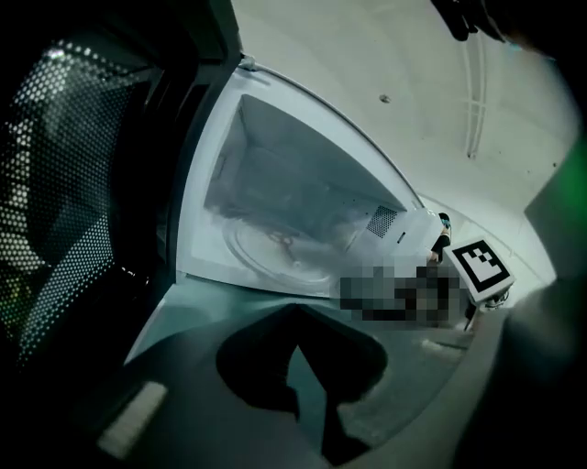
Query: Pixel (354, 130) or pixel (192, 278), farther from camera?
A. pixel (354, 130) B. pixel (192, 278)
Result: B
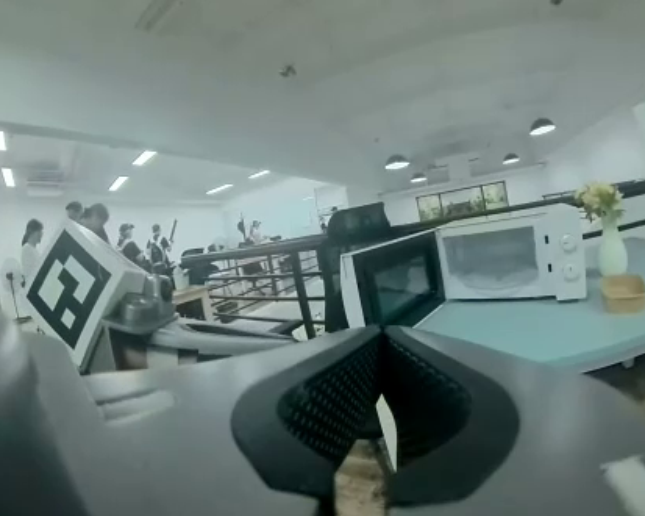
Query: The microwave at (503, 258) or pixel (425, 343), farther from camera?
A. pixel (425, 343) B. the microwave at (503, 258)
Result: B
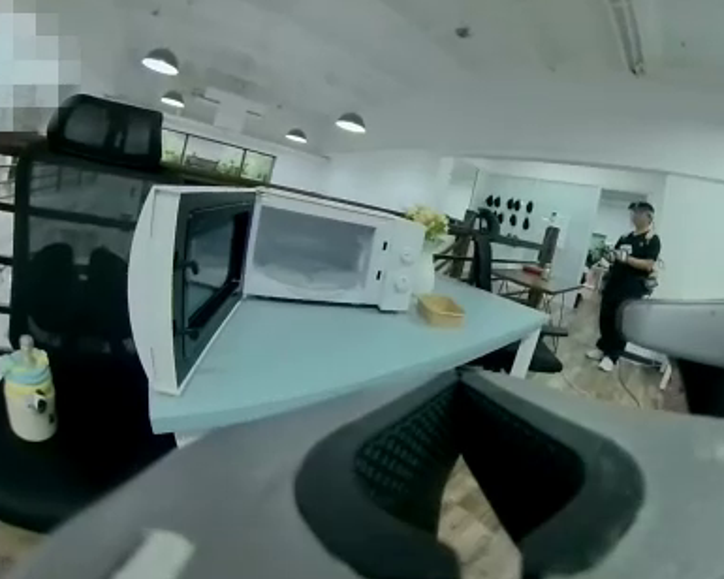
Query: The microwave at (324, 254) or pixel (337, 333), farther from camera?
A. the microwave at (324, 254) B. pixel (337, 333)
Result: A
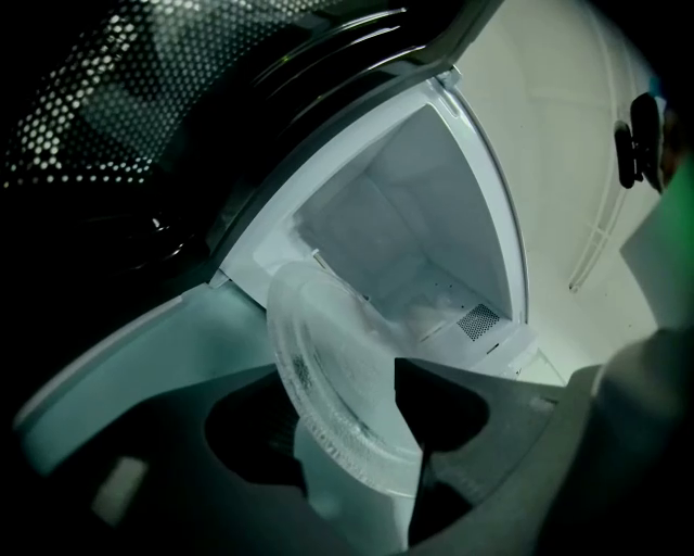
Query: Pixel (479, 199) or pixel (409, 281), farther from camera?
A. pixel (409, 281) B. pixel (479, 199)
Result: A
